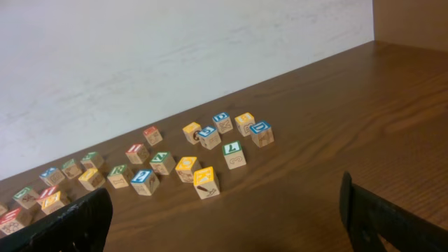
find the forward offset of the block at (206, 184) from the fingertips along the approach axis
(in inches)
7.3 inches

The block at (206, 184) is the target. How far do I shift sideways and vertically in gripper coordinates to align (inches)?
left 0.9 inches / down 5.5 inches

